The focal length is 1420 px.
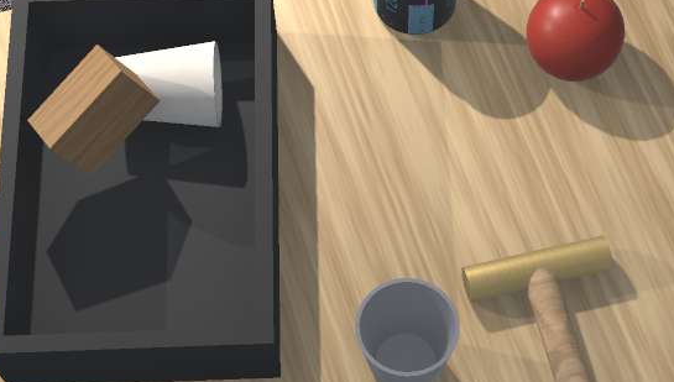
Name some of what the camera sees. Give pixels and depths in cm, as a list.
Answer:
- block [93, 110]: 103.8 cm
- cup [182, 83]: 108.8 cm

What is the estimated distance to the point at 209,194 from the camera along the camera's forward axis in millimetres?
1113

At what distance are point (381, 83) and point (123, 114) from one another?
0.22 meters

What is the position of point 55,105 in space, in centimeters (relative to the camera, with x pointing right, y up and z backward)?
(-20.7, 6.3, -105.1)

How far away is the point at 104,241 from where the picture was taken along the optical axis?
1098mm

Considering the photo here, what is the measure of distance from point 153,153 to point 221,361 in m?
0.20

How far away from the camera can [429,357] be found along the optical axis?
104.9 cm

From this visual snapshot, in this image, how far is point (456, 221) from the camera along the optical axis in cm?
110.1

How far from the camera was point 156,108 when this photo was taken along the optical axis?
3.601 feet

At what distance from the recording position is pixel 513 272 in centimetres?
105.3

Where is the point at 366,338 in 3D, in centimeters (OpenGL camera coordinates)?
(2.1, -10.5, -101.1)

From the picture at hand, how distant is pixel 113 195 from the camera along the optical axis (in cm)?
111.5

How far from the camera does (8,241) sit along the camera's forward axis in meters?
1.02
